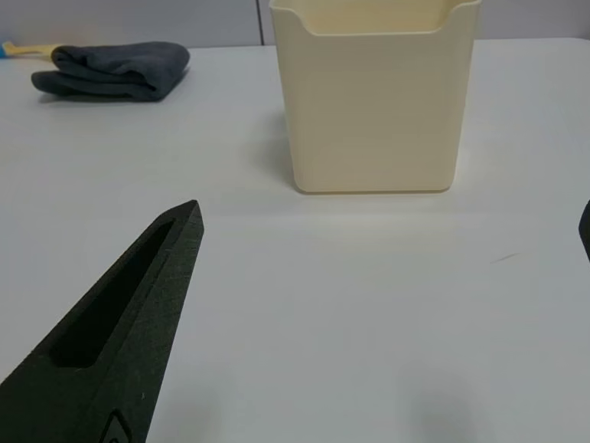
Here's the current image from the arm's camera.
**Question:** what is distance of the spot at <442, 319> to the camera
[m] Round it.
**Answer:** About 0.24 meters

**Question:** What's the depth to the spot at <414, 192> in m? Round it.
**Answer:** About 0.34 meters

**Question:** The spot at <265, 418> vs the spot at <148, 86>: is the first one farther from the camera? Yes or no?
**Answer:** No

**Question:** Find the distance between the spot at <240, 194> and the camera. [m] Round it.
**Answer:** About 0.36 meters

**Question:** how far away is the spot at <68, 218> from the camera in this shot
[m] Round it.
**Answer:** About 0.36 meters

